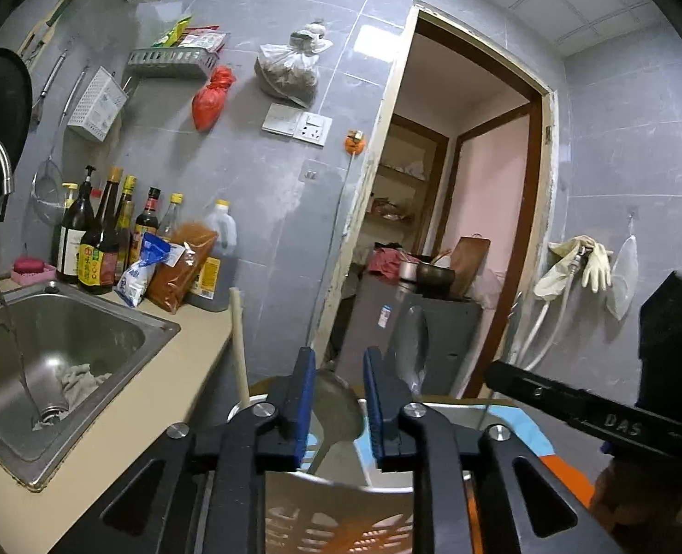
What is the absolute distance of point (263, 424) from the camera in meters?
0.076

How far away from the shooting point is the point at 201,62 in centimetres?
50.2

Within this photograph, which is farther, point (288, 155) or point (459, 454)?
point (288, 155)

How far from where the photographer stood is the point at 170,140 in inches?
23.86

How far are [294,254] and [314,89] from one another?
0.448 m

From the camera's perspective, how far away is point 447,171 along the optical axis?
6.603 feet

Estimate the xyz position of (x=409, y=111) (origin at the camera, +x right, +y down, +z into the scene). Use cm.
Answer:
(55.0, -132.5, 195.0)

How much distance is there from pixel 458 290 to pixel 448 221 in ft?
2.226

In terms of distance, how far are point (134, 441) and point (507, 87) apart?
224.6 centimetres

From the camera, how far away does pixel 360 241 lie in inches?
83.90

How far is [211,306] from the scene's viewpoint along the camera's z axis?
596 millimetres

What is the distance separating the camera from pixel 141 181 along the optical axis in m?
0.604

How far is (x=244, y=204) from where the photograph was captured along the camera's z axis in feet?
2.218

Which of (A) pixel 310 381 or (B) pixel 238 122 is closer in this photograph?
(A) pixel 310 381

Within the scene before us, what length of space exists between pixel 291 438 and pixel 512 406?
581 millimetres

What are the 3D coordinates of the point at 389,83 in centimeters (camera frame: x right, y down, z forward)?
(14.8, -58.6, 70.4)

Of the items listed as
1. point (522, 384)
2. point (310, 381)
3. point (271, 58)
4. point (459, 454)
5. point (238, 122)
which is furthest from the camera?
point (238, 122)

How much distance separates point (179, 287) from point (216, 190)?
0.905 ft

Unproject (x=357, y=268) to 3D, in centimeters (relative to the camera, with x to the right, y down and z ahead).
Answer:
(11.7, -6.0, 206.0)

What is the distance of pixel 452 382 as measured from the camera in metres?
1.344

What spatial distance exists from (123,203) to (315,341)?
24.71 inches

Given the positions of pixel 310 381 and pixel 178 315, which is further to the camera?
pixel 178 315

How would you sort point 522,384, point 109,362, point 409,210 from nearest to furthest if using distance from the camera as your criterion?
point 522,384 < point 109,362 < point 409,210
